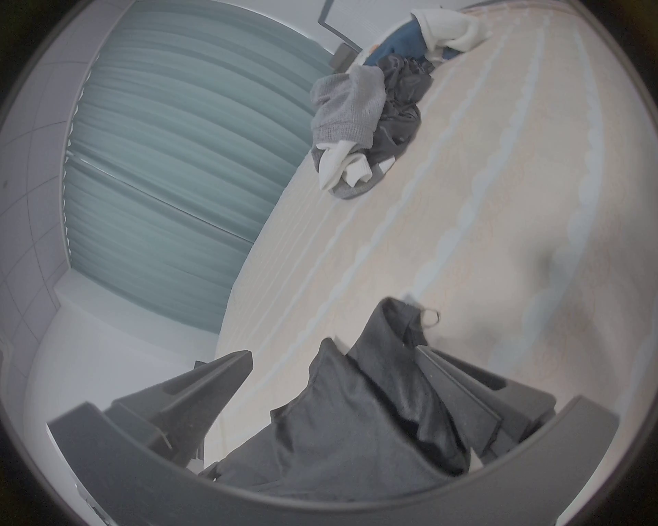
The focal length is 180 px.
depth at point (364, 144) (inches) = 7.4
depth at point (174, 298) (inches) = 65.7
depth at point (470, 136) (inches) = 4.8
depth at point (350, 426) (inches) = 4.3
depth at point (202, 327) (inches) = 80.0
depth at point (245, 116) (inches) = 40.6
